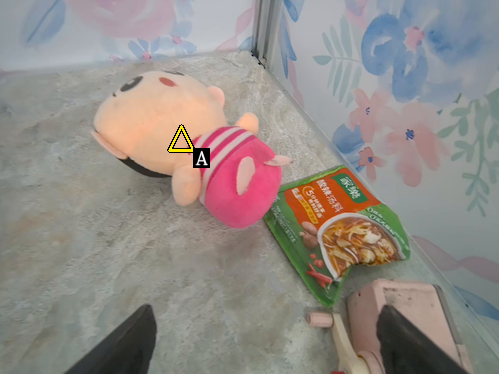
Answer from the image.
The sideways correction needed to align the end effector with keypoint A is eight centimetres to the left.
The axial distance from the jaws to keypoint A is fourteen centimetres.
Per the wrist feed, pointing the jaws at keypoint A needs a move up.
